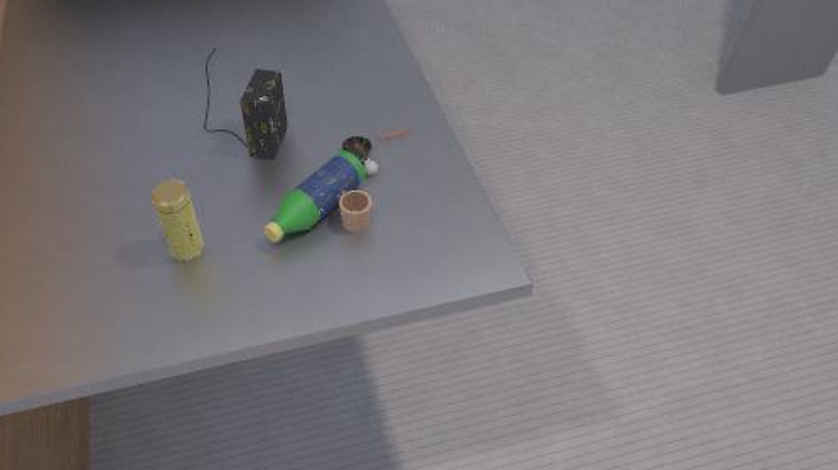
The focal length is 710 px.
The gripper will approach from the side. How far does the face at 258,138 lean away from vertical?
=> about 0 degrees
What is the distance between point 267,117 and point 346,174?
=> about 0.17 meters
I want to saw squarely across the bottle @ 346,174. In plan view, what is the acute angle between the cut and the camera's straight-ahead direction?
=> about 53 degrees
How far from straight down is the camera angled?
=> about 40 degrees
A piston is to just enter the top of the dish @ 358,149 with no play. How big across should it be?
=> about 0.05 meters
